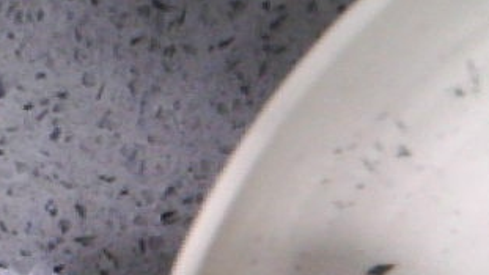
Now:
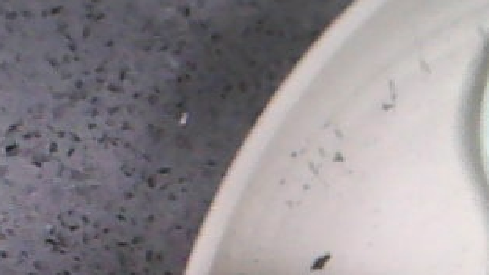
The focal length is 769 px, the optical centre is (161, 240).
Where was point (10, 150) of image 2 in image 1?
[168, 217]
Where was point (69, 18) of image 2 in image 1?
[246, 51]
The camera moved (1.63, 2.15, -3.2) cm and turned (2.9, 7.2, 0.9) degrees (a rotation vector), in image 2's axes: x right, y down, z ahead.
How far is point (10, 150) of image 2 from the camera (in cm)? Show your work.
Match in image 1: (168, 217)
Lens distortion: small
With the camera's turn undone = (168, 217) rotated by (-2.9, -7.2, -0.9) degrees = (71, 257)
Disparity in y = 257 - 150 = 107 px
Pixels from centre = 257 - 240 = 17 px
Depth = (focal length × move down - pixels from centre × move ahead) / disparity = (769 × 2.15 - 17 × (-3.2)) / 107 = (1653.35 - (-54.4)) / 107 = 1707.75 / 107 = 16.0 cm
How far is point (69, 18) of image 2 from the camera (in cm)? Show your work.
Match in image 1: (246, 51)
Lens distortion: small
With the camera's turn undone = (246, 51) rotated by (-2.9, -7.2, -0.9) degrees = (146, 92)
Disparity in x = 146 - 69 = 77 px
Pixels from centre = 146 - 161 = -15 px
Depth = (focal length × move right - pixels from centre × move ahead) / disparity = (769 × 1.63 - (-15) × (-3.2)) / 77 = (1253.47 - 48) / 77 = 1205.47 / 77 = 15.7 cm
